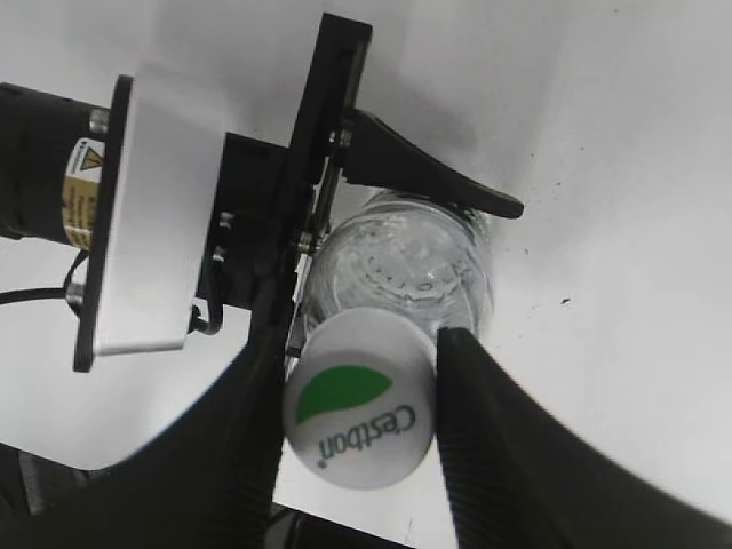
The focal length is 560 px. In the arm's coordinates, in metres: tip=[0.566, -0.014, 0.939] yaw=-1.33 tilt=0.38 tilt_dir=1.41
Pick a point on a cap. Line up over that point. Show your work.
Cap: at (361, 419)
Where the gripper would land: (363, 371)
Offset right in the image: about 0.008 m
Offset up in the image: about 0.002 m
Image right, in the arm's axes = (cos(yaw), sin(yaw)) = (cos(-1.33), sin(-1.33)) = (0.238, -0.971)
Image up, in the arm's axes = (-sin(yaw), cos(yaw)) = (0.971, 0.238)
Move = offset right * image right + offset up * image up = 0.008 * (0.238, -0.971) + 0.002 * (0.971, 0.238) = (0.004, -0.007) m
New position = tip + move = (0.566, -0.014) + (0.004, -0.007) = (0.570, -0.021) m
Length of the move = sqrt(0.004^2 + (-0.007)^2) = 0.008 m
Lined up to begin with (within 0.02 m)? 0.008 < 0.02, so yes
